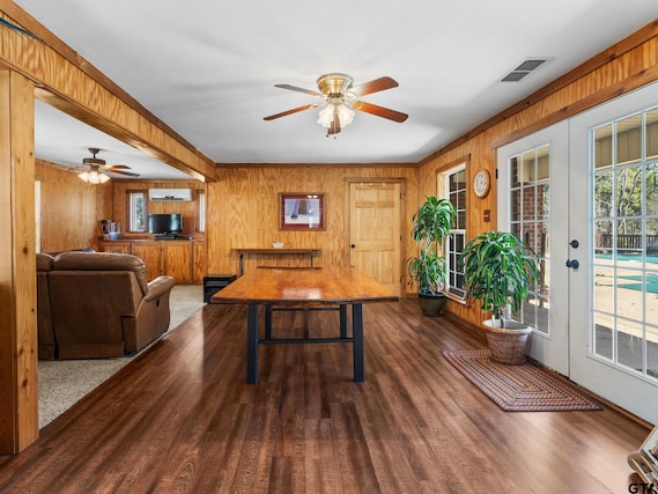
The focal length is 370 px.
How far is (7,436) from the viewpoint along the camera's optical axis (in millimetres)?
1811

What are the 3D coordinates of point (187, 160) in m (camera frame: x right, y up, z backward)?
(-1.91, 1.17, -4.88)

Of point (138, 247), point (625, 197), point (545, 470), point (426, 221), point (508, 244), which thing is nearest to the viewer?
point (545, 470)

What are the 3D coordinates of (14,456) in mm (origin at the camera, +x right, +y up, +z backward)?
(-1592, -1058, -1795)

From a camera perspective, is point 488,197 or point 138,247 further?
point 138,247

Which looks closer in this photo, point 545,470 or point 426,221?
point 545,470

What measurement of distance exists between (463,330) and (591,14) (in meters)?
3.20

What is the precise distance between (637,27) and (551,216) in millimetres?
1325

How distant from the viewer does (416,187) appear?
21.0 feet

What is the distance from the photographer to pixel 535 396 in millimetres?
2573

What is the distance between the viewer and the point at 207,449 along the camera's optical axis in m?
1.89

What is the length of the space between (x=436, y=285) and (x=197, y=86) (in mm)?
4007

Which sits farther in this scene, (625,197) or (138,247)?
(138,247)

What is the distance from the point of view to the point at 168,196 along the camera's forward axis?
315 inches

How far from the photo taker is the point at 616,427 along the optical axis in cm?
219

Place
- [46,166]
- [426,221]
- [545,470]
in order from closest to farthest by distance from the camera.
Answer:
[545,470], [426,221], [46,166]

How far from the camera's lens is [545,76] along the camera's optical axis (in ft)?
9.62

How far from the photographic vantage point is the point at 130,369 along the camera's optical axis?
2.96m

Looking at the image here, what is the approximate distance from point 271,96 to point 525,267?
273cm

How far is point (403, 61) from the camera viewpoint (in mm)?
2637

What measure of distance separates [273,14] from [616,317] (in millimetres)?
2841

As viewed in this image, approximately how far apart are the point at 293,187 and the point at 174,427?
473 centimetres

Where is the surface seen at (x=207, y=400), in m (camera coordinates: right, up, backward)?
(-0.82, -1.04, -2.44)
